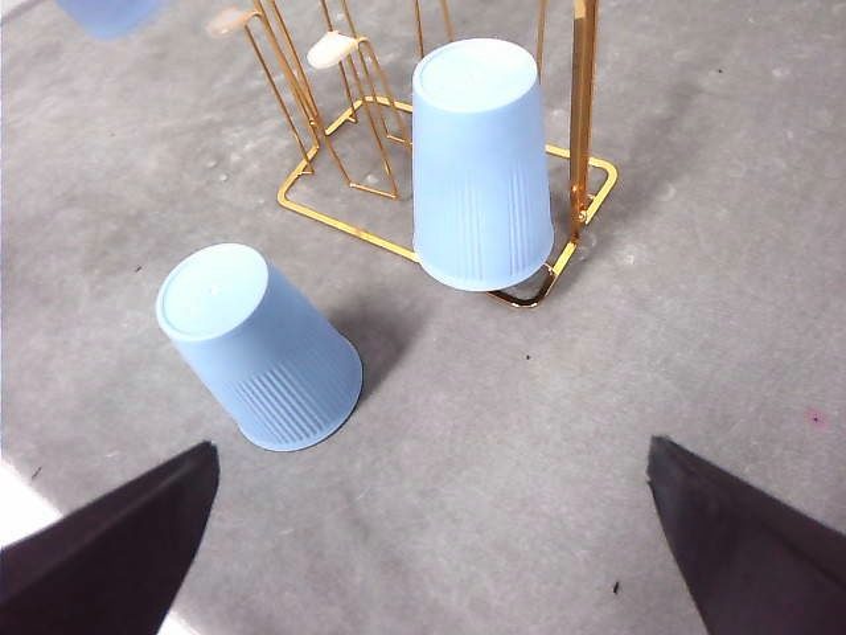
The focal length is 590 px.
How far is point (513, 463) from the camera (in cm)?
31.8
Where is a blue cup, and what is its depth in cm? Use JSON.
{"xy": [262, 349], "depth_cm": 28.0}
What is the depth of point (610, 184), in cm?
40.3
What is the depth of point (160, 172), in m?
0.507
